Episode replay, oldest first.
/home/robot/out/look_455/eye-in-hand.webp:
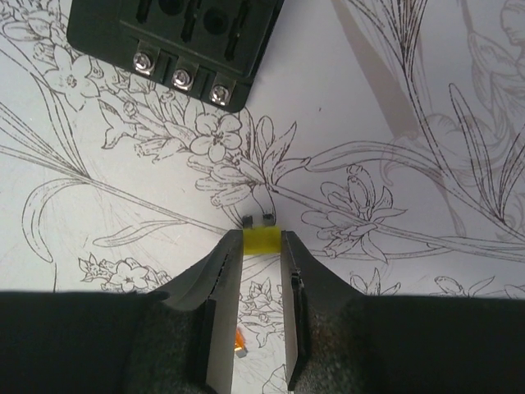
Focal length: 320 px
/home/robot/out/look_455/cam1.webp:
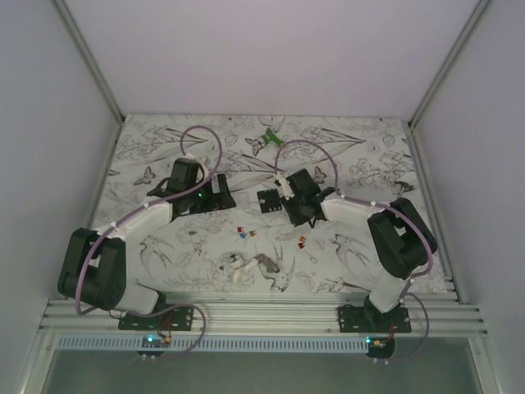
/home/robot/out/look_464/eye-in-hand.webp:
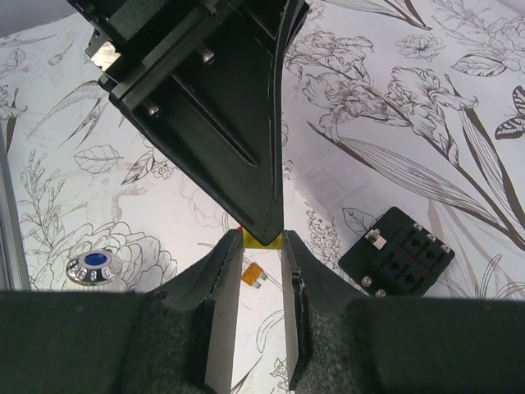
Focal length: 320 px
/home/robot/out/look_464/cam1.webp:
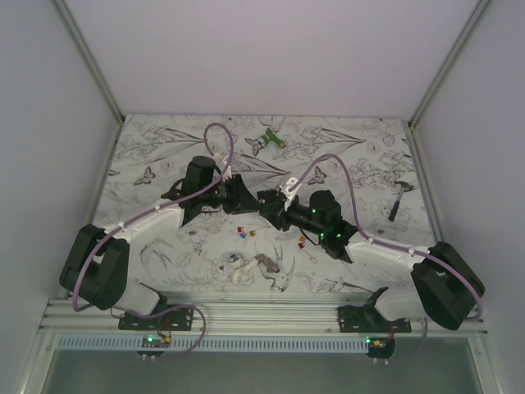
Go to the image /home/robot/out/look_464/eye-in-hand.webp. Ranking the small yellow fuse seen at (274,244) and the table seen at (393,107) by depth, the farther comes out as the table.
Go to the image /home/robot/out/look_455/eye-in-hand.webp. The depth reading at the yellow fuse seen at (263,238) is 14.9 cm.
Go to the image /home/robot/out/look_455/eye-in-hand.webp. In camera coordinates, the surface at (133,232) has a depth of 15.2 cm.
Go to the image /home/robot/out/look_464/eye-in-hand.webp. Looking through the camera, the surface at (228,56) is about 13.0 cm away.
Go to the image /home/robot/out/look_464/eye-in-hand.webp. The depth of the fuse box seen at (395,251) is 28.1 cm.
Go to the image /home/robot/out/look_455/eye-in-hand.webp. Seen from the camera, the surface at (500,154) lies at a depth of 14.0 cm.
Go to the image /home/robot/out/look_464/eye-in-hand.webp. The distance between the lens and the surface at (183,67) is 12.6 cm.
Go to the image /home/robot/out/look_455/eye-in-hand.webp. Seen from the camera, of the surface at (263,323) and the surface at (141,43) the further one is the surface at (263,323).
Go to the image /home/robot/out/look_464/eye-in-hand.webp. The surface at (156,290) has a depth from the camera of 7.8 cm.
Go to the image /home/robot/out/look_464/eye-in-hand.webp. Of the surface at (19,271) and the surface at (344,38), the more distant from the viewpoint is the surface at (344,38).
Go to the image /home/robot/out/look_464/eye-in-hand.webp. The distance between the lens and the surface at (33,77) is 44.6 cm.
